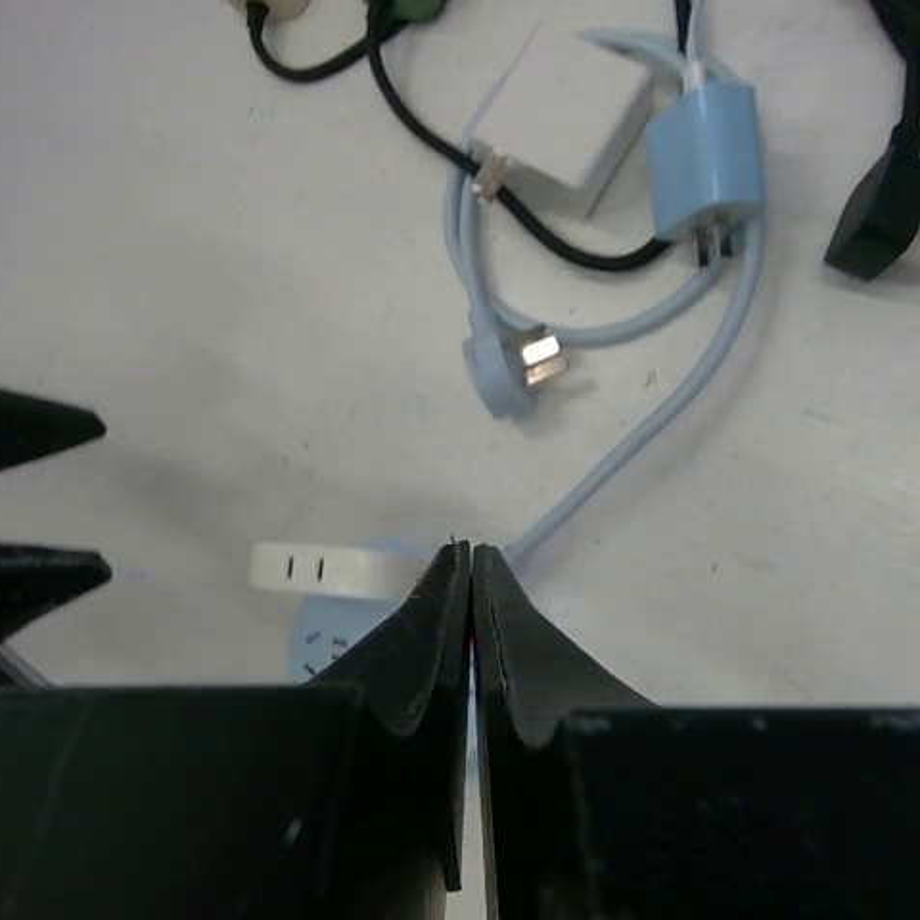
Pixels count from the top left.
Measured from the camera, the plug near (706, 152) is 257 millimetres away.
With respect to the fingers, the plug near (706, 152) is located on the right.
